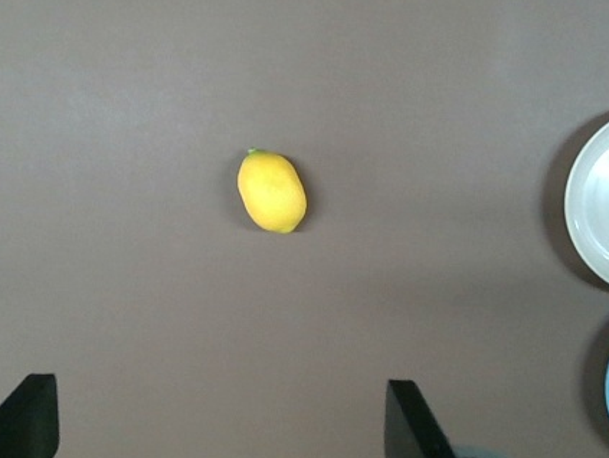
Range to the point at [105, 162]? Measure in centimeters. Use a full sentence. The point at [105, 162] appears at a camera distance of 59.8 cm.
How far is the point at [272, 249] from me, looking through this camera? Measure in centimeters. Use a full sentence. Along the camera's viewing axis, the point at [272, 249] is 61.2 cm out.
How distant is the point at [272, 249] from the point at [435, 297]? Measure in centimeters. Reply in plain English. Straight-line distance, the point at [435, 297] to the point at [272, 249]: 18.3 cm.
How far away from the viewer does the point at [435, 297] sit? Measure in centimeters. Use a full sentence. Measured from the camera, the point at [435, 297] is 62.1 cm away.
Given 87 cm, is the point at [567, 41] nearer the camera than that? yes
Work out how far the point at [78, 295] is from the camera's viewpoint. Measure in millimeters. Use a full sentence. In camera coordinates, the point at [78, 295] has a depth of 616 mm.
